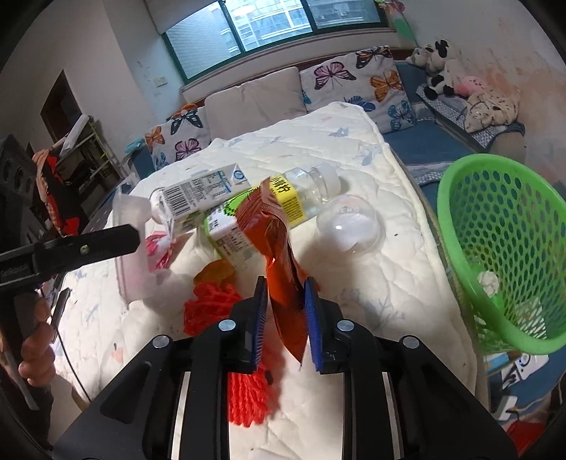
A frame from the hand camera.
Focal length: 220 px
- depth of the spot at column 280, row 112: 1.013 m
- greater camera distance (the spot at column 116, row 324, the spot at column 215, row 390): The spot at column 116, row 324
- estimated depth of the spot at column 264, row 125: 1.046 m
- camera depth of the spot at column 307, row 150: 0.364 m
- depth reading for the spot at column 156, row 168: 1.298 m
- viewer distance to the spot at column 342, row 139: 0.354 m
